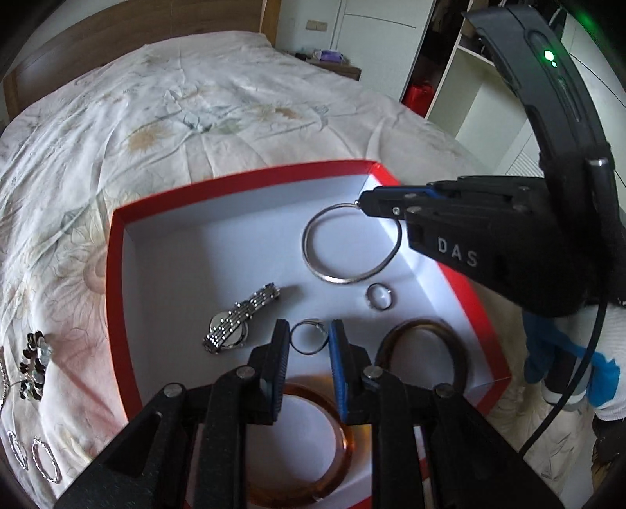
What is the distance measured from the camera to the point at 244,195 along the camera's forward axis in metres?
0.158

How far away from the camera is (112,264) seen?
0.099m

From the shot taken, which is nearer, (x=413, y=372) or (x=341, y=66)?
(x=413, y=372)

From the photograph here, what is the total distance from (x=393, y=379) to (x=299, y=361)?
0.070 meters

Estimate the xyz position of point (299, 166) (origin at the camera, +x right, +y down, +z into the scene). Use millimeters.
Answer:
(-8, -69, 161)

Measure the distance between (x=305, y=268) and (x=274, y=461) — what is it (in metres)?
0.123

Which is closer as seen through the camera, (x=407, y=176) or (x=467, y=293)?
(x=467, y=293)

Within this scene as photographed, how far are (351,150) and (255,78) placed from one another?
0.392m

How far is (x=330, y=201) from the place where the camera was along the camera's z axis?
7.70 inches

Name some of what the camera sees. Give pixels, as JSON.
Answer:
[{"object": "small ring", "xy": [309, 337]}, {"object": "thin silver bangle", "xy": [348, 243]}]

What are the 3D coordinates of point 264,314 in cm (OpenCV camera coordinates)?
(-2.7, 3.1, 14.0)

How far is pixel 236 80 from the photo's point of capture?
1.307 feet

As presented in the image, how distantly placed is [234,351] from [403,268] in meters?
0.136

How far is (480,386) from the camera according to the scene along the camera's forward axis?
0.407 ft

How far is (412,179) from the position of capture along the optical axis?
22.7 cm

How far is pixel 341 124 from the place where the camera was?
0.941 feet

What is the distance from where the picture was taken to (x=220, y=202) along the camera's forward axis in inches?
6.01

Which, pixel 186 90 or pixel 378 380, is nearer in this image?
pixel 378 380
